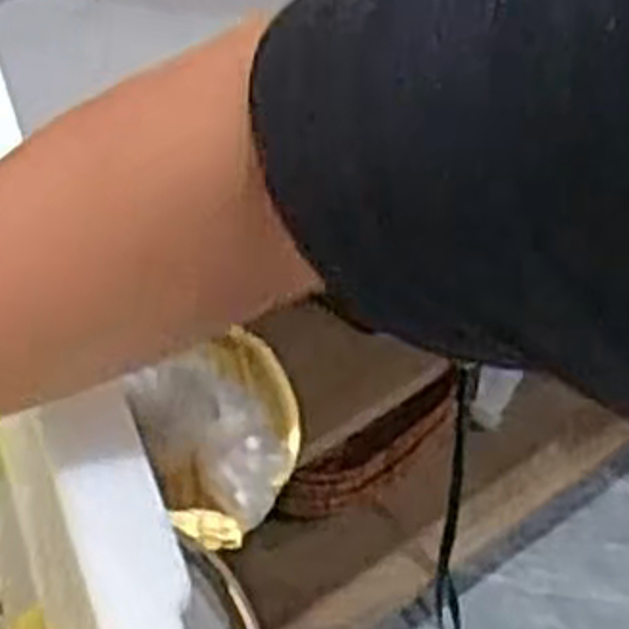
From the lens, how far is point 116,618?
349 millimetres

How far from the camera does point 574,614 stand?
1.311 meters

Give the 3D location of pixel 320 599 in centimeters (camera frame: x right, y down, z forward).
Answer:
(0.3, 25.1, 120.3)

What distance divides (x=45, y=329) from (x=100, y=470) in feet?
0.182

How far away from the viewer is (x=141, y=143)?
0.316 m

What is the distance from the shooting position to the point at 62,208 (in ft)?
1.058

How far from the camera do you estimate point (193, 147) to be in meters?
0.312

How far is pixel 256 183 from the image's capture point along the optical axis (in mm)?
319

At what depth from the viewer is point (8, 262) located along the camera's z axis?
0.326 meters

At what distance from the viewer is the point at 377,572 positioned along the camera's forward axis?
121.8 cm

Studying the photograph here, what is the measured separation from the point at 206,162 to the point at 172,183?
0.40 inches

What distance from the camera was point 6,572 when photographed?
0.500 meters

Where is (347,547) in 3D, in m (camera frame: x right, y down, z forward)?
(0.027, 0.205, 1.201)

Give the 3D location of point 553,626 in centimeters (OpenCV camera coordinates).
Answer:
(22.4, 29.2, 130.6)
